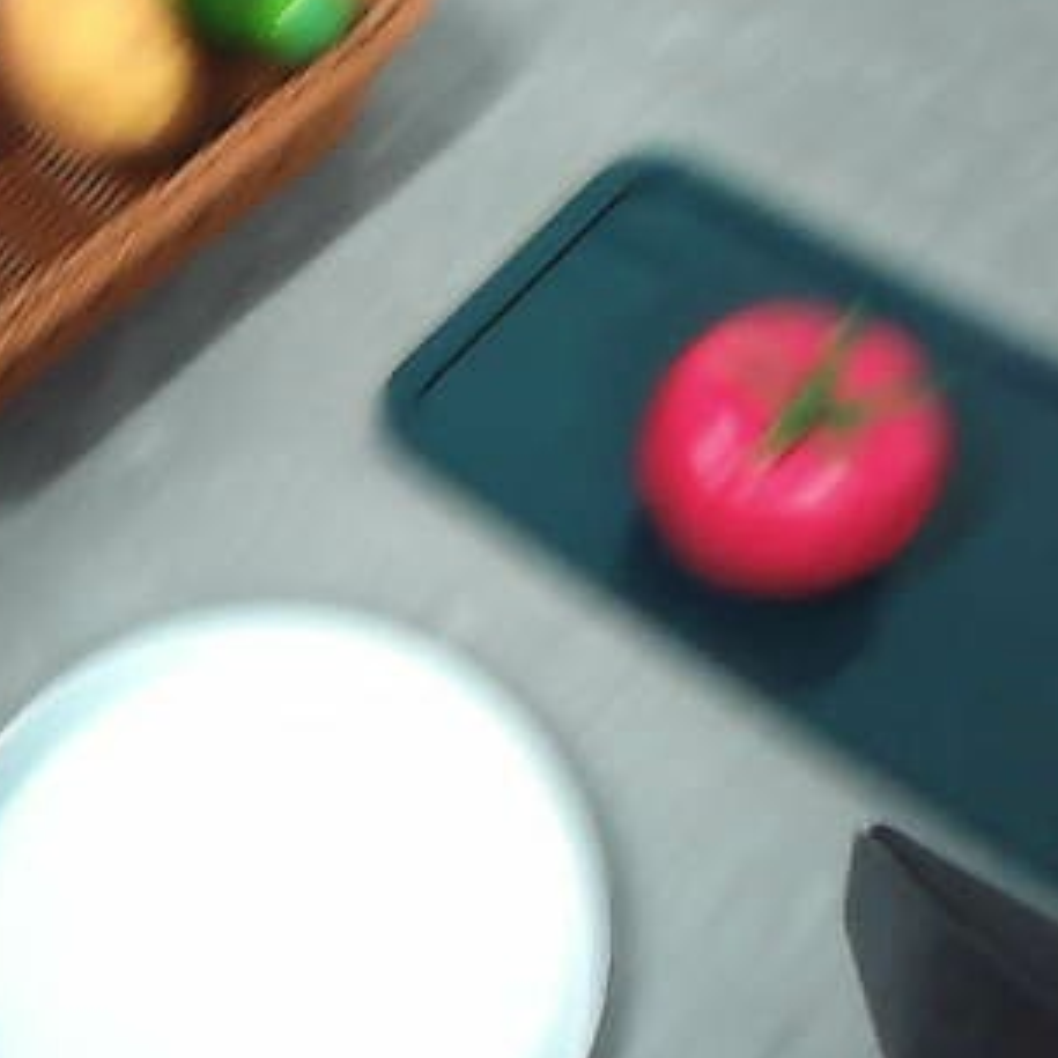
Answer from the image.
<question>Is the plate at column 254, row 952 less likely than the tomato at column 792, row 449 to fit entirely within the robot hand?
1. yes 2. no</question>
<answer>1.</answer>
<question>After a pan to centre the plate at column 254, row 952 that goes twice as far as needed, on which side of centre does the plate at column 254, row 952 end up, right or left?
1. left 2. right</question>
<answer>2.</answer>
